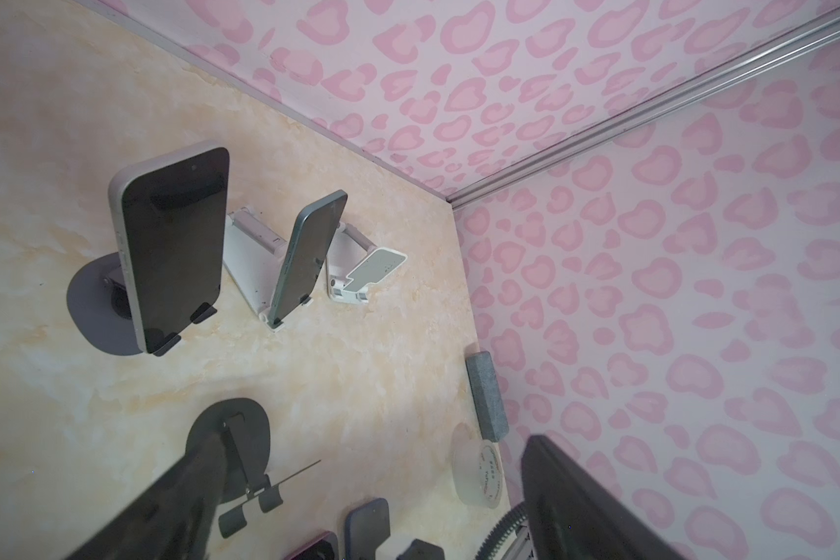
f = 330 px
Does the white-edged phone fall inside the right half of the frame? No.
Rotating the image by a half turn, which half holds the white-edged phone, left or right? Right.
